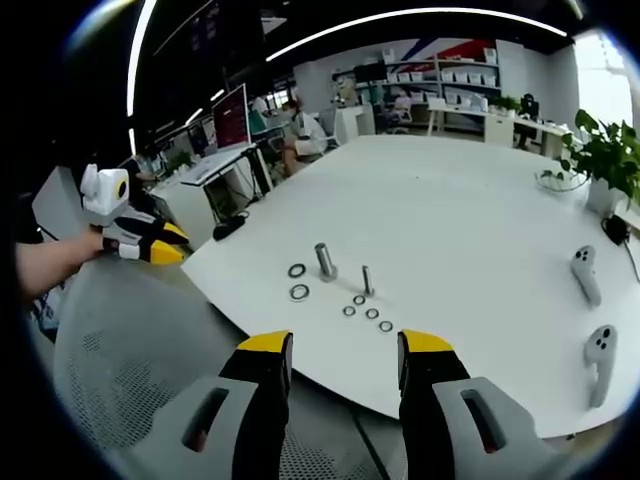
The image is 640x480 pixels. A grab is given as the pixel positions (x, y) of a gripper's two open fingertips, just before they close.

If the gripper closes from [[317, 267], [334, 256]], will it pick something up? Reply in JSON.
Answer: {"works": true}

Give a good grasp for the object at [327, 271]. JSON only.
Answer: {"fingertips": [[314, 271], [331, 249]]}

